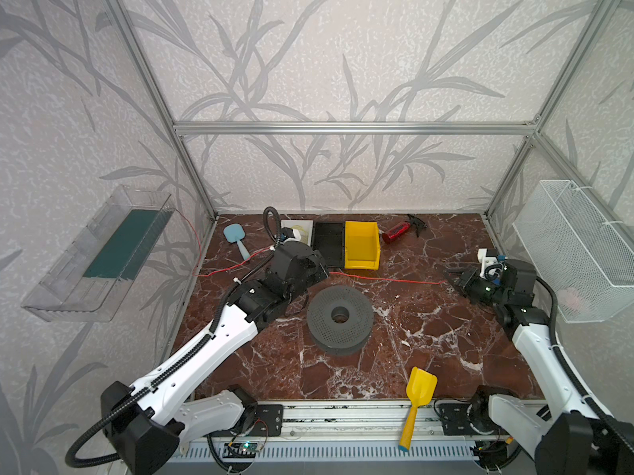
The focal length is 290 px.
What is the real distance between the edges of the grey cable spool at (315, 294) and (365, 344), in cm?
20.9
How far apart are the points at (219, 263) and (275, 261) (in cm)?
63.2
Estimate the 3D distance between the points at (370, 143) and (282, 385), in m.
0.83
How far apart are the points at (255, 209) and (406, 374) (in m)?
0.88
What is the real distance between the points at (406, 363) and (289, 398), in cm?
34.2
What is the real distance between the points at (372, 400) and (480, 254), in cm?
48.6
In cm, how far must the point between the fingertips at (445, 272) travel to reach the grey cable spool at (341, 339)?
34.7
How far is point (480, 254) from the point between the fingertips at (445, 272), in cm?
10.3
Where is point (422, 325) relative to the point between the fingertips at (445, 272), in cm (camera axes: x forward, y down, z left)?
10.1, 18.1, 3.6
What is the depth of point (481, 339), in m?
0.90
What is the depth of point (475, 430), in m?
0.73
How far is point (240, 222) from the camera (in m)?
1.21
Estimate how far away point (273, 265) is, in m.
0.54
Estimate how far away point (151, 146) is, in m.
0.89
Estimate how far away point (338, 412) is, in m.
0.77
